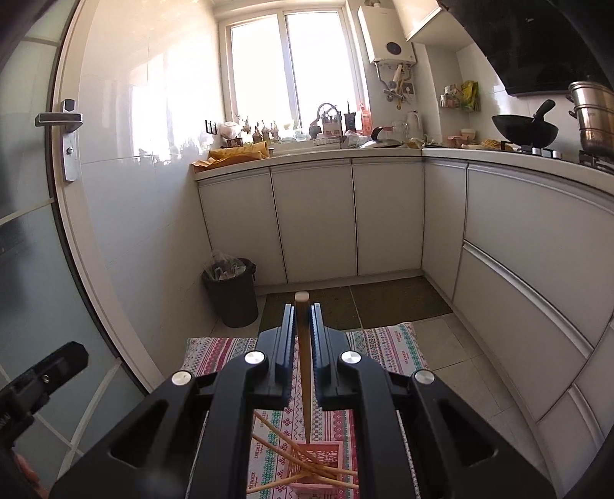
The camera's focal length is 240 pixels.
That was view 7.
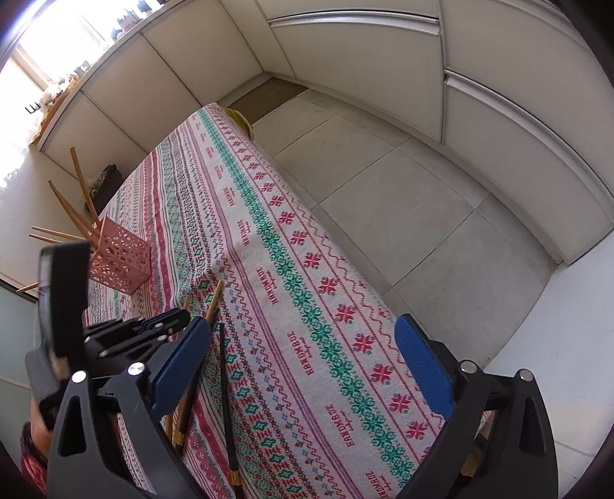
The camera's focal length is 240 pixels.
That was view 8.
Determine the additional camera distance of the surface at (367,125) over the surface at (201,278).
1.5 feet

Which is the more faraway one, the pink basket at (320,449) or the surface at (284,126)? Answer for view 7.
the surface at (284,126)

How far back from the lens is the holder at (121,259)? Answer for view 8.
0.8 feet

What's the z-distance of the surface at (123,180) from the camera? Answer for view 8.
3.0 feet

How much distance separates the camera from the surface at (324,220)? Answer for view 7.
3.9 feet

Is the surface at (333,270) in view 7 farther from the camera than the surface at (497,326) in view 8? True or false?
true

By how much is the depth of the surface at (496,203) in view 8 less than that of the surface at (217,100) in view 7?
3.1 feet

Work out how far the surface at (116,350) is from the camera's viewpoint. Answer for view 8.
0.4 feet

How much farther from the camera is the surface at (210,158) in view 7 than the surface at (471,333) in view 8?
2.9 feet

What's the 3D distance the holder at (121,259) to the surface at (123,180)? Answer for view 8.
3.4 feet

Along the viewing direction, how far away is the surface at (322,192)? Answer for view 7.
3.7 feet

